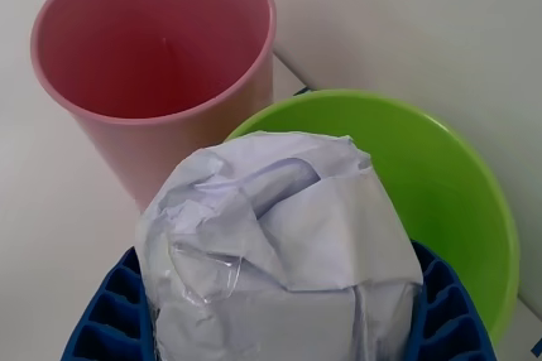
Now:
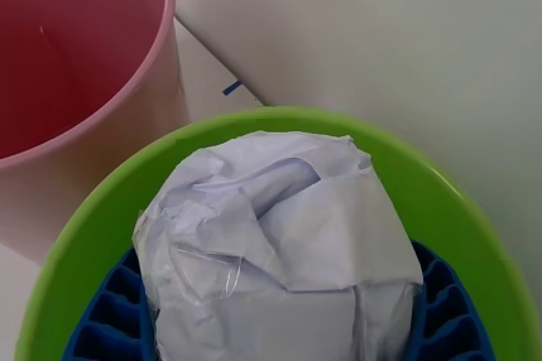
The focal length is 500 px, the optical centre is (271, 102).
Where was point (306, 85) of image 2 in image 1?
[364, 89]
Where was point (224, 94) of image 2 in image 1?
[293, 95]
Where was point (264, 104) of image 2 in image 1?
[328, 107]
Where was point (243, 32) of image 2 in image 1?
[313, 47]
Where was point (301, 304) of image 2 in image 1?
moved
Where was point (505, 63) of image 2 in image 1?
[511, 68]
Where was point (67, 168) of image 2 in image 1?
[206, 128]
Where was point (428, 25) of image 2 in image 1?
[457, 41]
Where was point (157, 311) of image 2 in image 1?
on the gripper
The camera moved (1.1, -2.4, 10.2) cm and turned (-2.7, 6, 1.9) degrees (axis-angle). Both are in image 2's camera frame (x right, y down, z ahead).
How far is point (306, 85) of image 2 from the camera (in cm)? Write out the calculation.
Match in image 1: (364, 89)
Lens distortion: small
Corrected for the turn = (364, 89) rotated by (2.7, -6, -1.9) degrees = (310, 64)
Shift in y = 64 - 85 = -21 px
Pixels from centre = 64 - 102 = -38 px
Depth = (focal length × move down - pixels from centre × move ahead) / shift = (500 × (-2.4) - (-38) × 10.2) / (-21) = (-1200 - (-387.6)) / (-21) = -812.4 / (-21) = 38.7 cm
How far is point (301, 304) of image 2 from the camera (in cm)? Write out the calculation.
Match in image 1: it moved, so can't triangulate
Depth by eye ≈ 9.4 cm
